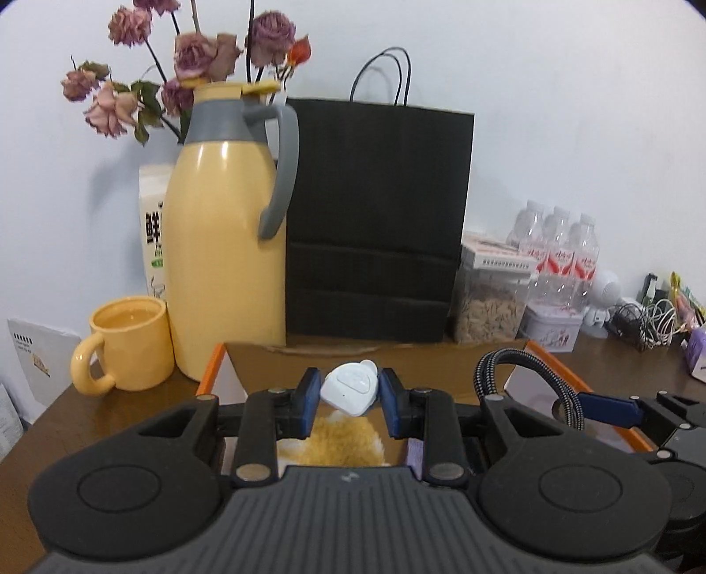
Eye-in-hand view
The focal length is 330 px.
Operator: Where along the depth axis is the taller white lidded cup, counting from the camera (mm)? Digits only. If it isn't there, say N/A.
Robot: N/A
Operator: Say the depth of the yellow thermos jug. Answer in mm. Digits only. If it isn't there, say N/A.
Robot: 286
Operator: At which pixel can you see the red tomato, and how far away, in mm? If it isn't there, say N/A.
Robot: N/A
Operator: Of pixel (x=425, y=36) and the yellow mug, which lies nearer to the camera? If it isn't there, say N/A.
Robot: yellow mug
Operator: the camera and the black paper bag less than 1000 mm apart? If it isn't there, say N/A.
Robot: yes
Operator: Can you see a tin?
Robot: yes
